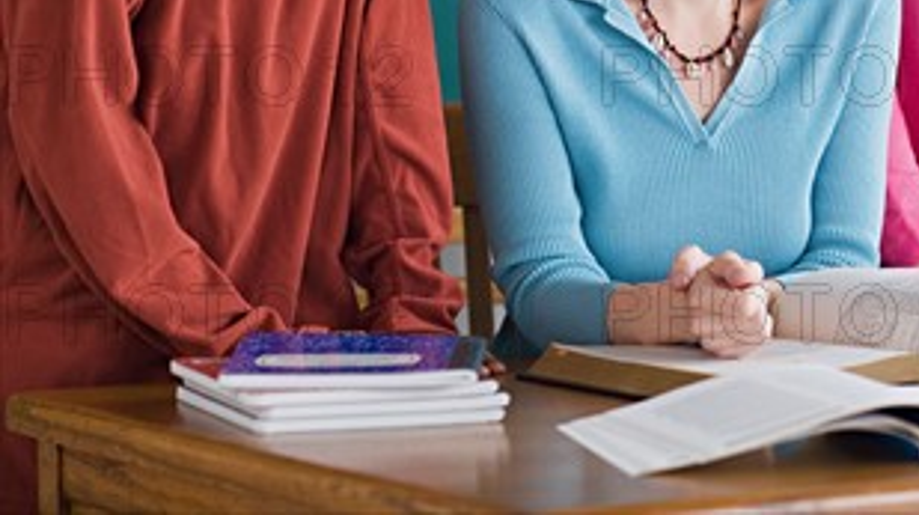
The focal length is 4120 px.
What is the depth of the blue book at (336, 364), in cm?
283.1
